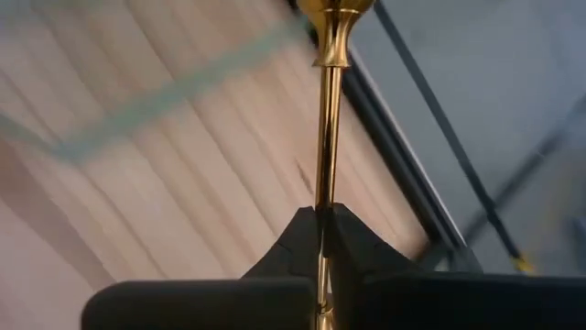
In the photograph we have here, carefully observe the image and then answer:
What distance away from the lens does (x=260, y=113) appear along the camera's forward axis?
264 mm

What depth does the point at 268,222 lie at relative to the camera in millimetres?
254

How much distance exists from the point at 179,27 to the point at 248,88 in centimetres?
7.6

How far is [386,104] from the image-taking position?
1.009ft

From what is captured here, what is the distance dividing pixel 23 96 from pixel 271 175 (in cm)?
18.7

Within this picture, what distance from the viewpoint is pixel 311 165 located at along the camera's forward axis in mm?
274

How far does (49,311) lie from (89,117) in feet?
0.44

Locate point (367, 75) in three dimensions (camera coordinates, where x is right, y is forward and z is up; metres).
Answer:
(0.077, 0.296, 0.091)

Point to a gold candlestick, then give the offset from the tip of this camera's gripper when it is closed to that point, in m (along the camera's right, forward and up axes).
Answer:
(327, 137), offset (0.001, -0.015, 0.028)

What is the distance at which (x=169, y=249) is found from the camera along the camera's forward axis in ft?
0.74

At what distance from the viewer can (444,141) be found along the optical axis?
1.111ft

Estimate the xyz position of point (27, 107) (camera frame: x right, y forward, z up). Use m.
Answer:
(-0.183, 0.205, 0.041)

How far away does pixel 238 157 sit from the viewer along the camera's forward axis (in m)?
0.25

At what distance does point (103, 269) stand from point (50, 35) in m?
0.17

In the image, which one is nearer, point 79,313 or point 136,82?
point 79,313

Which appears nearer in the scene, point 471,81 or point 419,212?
point 419,212

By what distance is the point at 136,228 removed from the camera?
0.720 ft

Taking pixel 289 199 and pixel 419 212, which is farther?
pixel 419 212
